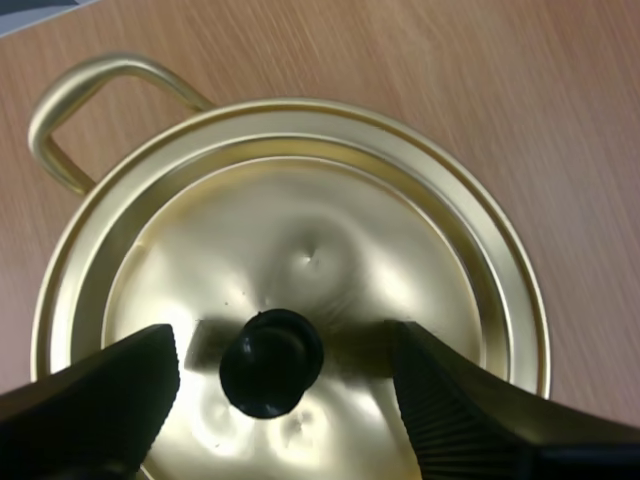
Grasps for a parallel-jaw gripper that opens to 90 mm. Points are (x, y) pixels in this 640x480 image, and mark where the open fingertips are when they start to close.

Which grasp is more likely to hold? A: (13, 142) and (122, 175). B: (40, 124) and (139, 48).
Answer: A

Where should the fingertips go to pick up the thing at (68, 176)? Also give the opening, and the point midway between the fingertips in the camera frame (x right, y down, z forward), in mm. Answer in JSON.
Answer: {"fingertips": [[33, 57], [104, 149]], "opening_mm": 66, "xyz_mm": [-137, -72, 205]}

